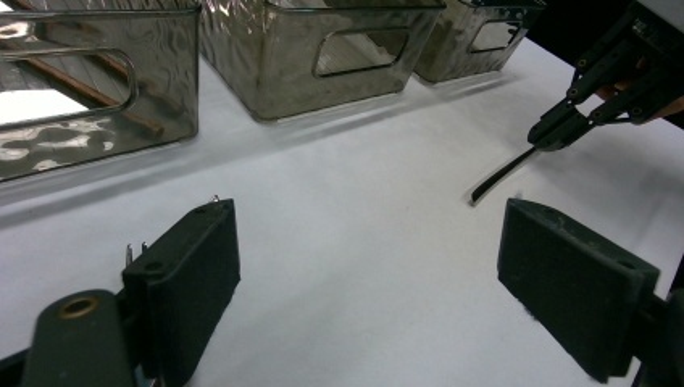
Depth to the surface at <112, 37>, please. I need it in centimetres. roughly 14.0 cm
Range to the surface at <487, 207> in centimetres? roughly 24.3 cm
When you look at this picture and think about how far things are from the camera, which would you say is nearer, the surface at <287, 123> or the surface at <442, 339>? the surface at <442, 339>
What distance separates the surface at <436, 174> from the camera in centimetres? roughly 25.1 cm
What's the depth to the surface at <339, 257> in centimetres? roughly 18.2 cm
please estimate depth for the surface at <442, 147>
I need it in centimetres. roughly 27.6 cm
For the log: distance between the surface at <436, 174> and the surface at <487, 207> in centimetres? roughly 4.2 cm
